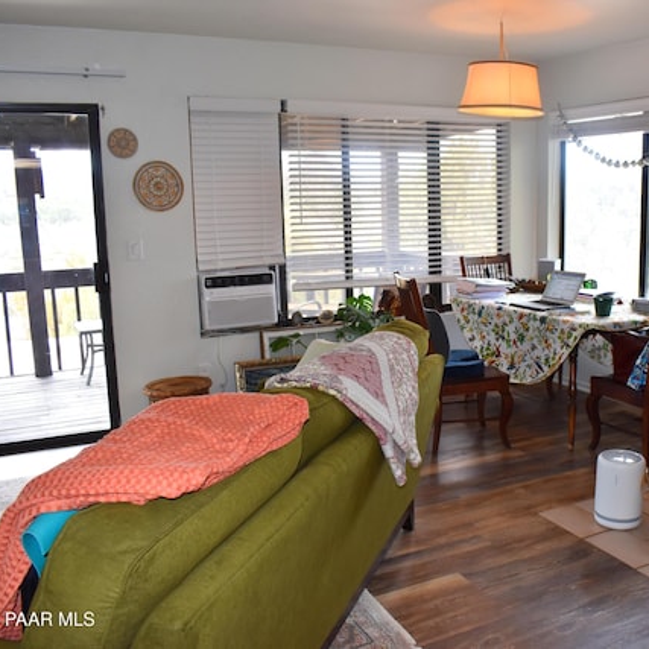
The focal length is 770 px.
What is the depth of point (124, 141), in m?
4.641
